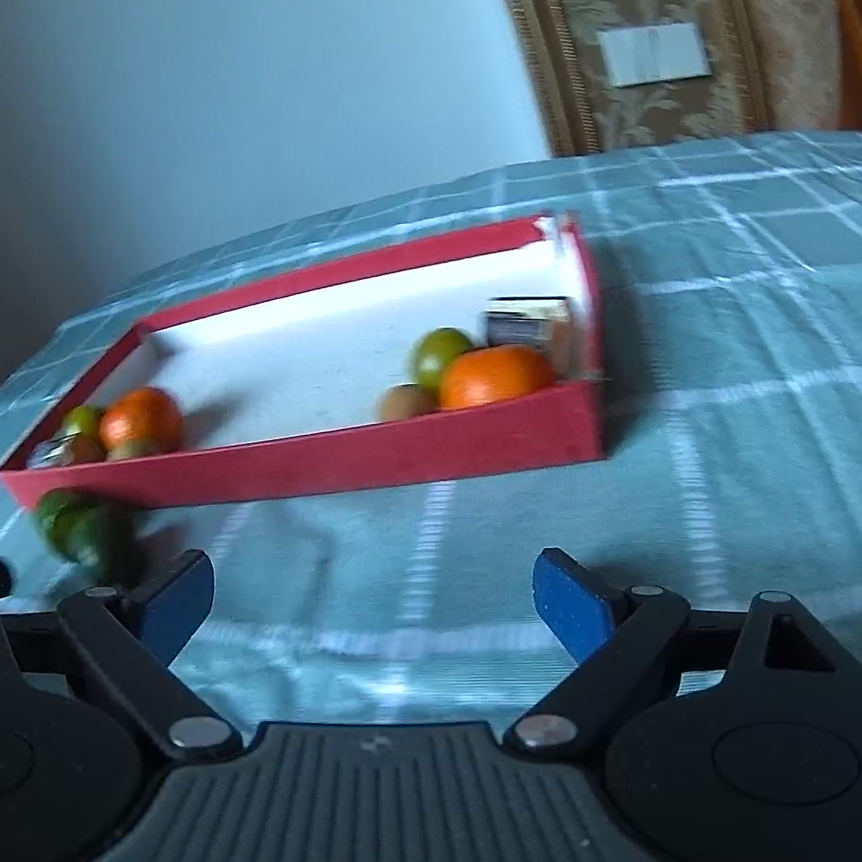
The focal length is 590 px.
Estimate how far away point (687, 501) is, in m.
0.170
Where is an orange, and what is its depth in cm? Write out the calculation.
Location: (509, 371)
Edges: (441, 386), (548, 362)
Size in pixels = sqrt((548 - 441)^2 + (386 - 362)^2) = 110 px
Actual size ≈ 4.1 cm
Depth = focal length * actual size / size in pixels = 590 * 4.1 / 110 = 22.0 cm
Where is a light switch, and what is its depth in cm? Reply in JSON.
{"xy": [654, 54], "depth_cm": 69.0}
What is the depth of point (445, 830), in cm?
4.3
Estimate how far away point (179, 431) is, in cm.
30.4
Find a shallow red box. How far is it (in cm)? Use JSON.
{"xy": [277, 371], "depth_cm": 34.6}
